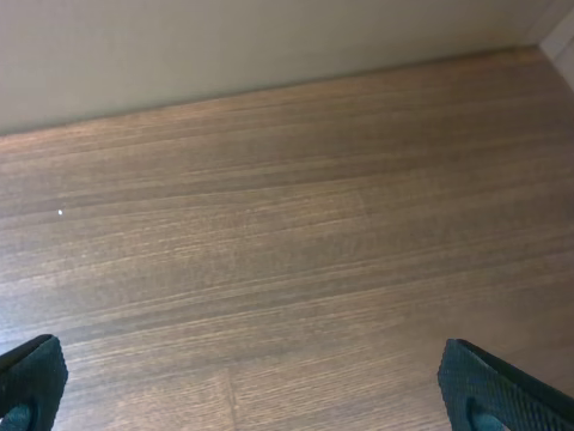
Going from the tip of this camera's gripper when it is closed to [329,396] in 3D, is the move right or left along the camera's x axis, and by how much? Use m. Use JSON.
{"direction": "right", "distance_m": 0.043}

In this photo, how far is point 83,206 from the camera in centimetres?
36.9

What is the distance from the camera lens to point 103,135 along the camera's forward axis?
404mm

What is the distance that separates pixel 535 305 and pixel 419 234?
123mm

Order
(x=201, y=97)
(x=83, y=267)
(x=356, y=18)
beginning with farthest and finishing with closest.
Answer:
(x=201, y=97), (x=356, y=18), (x=83, y=267)

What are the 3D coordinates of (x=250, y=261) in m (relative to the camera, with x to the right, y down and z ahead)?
(-0.035, 0.044, 0.367)

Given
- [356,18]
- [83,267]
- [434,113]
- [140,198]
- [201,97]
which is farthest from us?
[434,113]

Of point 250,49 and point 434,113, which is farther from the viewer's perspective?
point 434,113

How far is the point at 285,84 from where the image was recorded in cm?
46.3

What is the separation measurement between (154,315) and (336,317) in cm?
16.3

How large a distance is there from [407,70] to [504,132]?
135 millimetres

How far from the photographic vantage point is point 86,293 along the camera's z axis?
1.102ft

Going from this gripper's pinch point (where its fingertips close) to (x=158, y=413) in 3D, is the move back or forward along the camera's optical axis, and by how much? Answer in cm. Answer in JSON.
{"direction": "forward", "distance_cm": 21.0}

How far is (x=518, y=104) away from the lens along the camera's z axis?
49.1cm

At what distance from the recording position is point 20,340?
1.027 feet

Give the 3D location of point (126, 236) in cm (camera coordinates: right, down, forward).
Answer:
(-15.5, 2.0, 36.2)

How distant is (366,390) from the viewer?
0.334 m

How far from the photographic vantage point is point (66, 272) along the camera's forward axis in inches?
13.42

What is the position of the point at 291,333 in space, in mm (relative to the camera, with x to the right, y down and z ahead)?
(3, 104, 345)

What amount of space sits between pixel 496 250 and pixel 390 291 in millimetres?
122

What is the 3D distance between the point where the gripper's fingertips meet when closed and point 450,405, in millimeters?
48

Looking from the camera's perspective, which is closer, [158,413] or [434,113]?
[158,413]

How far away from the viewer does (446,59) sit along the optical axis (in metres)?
0.510

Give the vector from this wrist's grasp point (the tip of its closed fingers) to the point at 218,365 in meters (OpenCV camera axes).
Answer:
(-0.050, 0.093, 0.231)

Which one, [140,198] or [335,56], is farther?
[335,56]

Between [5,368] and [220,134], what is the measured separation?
37.3 centimetres

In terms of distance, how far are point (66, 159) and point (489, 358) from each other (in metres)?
0.418
